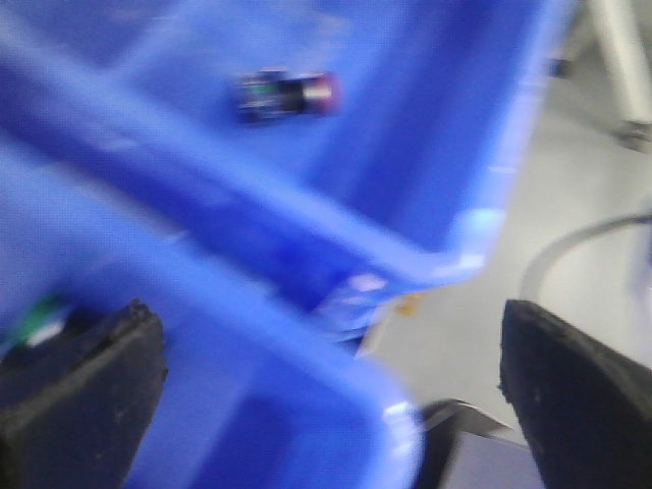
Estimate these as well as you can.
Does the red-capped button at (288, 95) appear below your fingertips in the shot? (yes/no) no
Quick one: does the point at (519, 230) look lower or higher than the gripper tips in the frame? higher
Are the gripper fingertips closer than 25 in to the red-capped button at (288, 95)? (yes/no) yes
